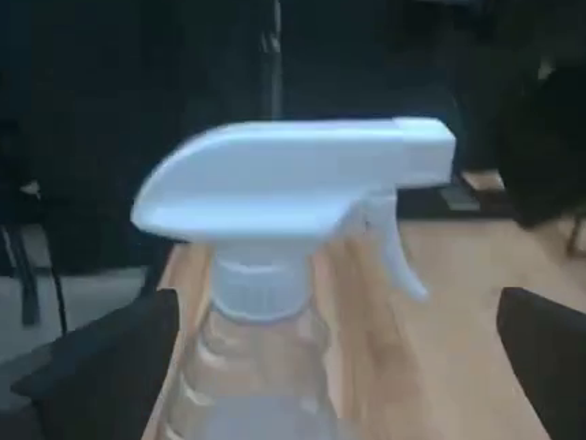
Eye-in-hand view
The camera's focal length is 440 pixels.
What's the z-distance of the point at (328, 294) from the camera? Answer: 0.51 meters
Depth order question: does the point at (246, 71) come after the point at (33, 321) going away from the camera? (yes/no) Answer: no
From this vantage point, how far off is the point at (40, 308)? Answer: 1.66 meters
